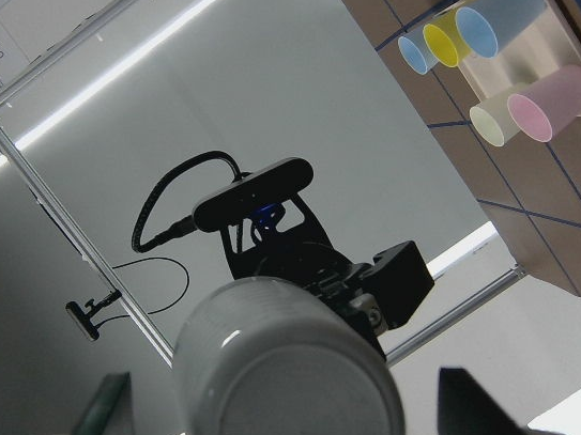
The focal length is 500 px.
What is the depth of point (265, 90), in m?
2.507
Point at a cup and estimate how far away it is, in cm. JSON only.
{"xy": [553, 101], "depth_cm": 61.5}
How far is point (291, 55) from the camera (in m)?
2.488
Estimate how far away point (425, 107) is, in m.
1.215
